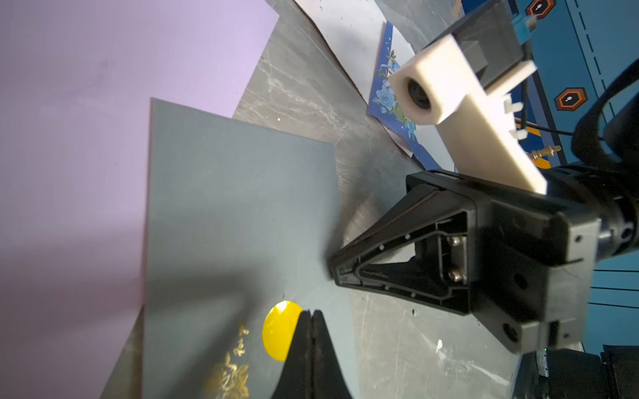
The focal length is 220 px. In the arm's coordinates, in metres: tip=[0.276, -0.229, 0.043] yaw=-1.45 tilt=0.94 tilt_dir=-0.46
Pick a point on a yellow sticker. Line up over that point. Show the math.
Yellow sticker: at (278, 330)
Going straight down, the gripper lands at: (280, 311)
Error right in the image ≈ -0.001 m
Error up in the image ≈ -0.008 m
Image right, in the arm's axes = (cos(yaw), sin(yaw)) = (cos(-1.45), sin(-1.45)) = (0.121, -0.993)
Image up, in the arm's axes = (-sin(yaw), cos(yaw)) = (0.993, 0.121)
Move = error right × image right + error up × image up = -0.001 × (0.121, -0.993) + (-0.008) × (0.993, 0.121) = (-0.008, 0.000) m
Goal = tip + move = (0.276, -0.229) + (-0.008, 0.000) = (0.268, -0.229) m
Length of the move = √((-0.008)² + 0.000²) = 0.008 m
Already lined up (within 0.02 m)? 0.008 < 0.02, so yes
